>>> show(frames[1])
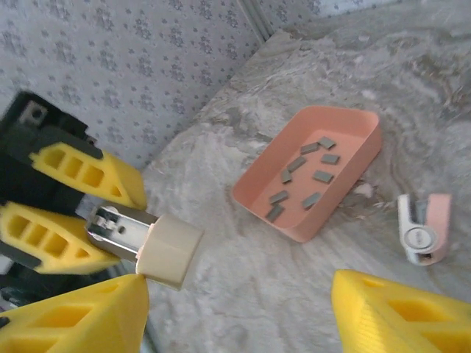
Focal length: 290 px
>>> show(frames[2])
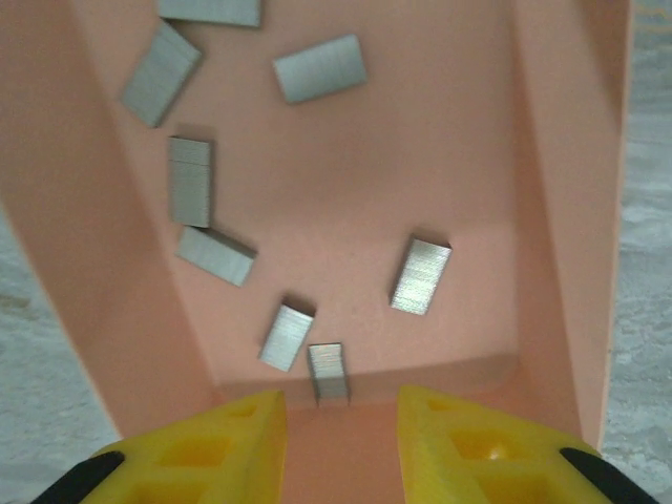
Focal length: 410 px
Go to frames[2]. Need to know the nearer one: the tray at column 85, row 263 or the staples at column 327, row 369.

The tray.

